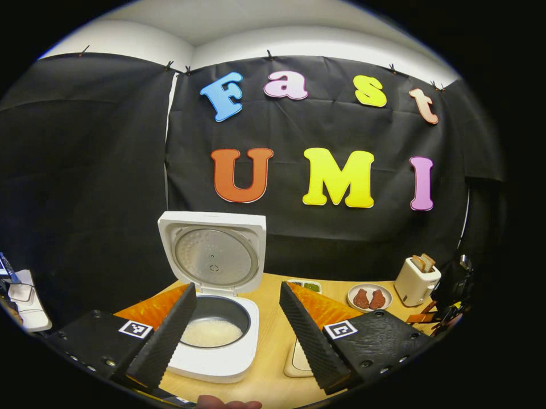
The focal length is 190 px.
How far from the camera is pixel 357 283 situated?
0.624 metres

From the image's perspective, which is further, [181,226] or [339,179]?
[339,179]

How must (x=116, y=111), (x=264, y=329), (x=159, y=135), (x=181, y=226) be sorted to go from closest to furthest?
(x=181, y=226) < (x=264, y=329) < (x=116, y=111) < (x=159, y=135)

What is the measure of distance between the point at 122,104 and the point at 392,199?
138.4 centimetres

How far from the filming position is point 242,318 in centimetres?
33.1

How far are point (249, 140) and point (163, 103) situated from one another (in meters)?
0.590

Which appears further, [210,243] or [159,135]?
[159,135]

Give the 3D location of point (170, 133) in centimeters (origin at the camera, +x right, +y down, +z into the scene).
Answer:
(-55.5, -46.2, 81.9)

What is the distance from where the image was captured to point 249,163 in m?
0.818

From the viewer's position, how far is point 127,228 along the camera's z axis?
628 mm

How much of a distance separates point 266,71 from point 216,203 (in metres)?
0.868

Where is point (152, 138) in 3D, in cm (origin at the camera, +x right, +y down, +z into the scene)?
(-60.2, -39.4, 72.4)

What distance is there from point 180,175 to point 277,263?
2.303 feet

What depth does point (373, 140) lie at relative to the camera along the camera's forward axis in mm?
721

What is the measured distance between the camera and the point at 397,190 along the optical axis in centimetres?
72.1

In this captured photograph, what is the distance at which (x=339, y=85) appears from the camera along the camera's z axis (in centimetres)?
68.1

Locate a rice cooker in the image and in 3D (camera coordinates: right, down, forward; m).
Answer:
[215, 318], at (-0.133, 0.335, 0.363)

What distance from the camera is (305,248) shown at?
0.790 metres
